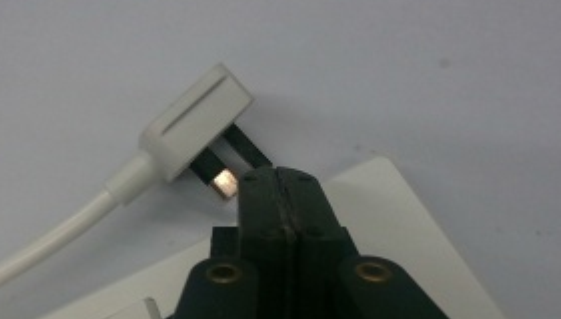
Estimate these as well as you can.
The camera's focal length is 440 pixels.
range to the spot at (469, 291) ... 11.1cm.
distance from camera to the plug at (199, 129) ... 12.8cm.
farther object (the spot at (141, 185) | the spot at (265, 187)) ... The spot at (141, 185).
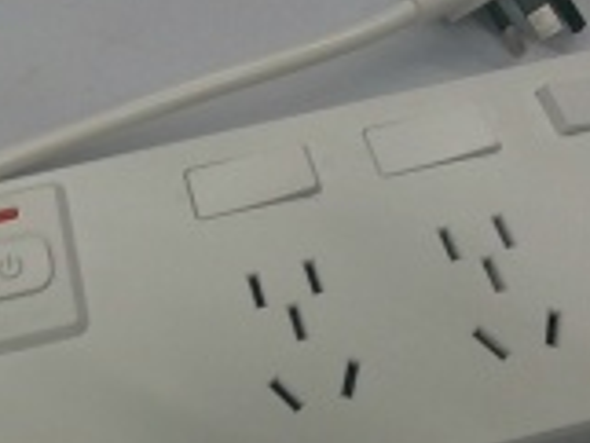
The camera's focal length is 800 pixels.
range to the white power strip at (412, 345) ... 17.4cm.
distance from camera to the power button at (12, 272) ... 17.0cm.
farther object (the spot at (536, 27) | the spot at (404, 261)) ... The spot at (536, 27).
